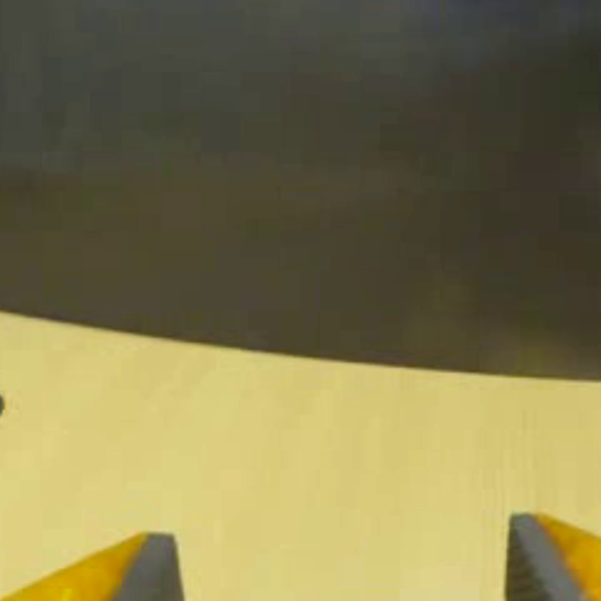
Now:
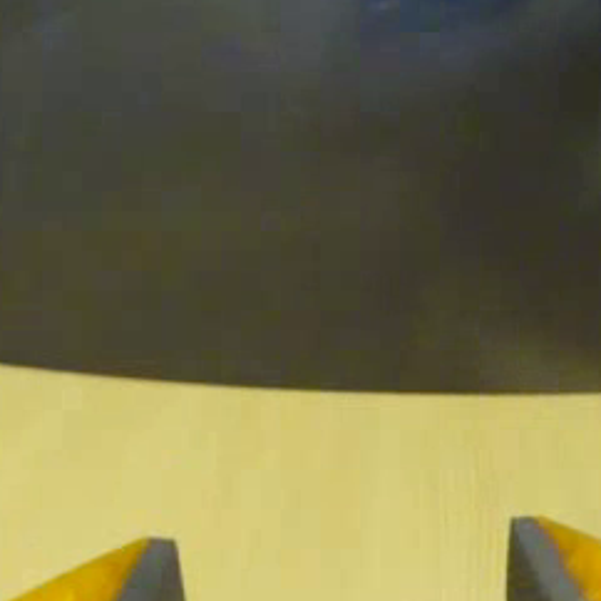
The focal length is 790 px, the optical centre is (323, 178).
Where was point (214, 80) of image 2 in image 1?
[293, 33]
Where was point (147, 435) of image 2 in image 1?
[192, 402]
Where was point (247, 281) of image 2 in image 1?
[310, 247]
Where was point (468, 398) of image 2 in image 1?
[527, 382]
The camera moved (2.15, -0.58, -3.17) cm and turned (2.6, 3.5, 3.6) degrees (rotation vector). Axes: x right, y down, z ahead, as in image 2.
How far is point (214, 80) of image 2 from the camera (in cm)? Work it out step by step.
Match in image 1: (293, 33)
Lens distortion: too large to triangulate
Depth ≈ 61.7 cm
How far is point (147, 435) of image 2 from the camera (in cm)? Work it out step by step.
Match in image 1: (192, 402)
Lens distortion: too large to triangulate
Depth ≈ 68.5 cm
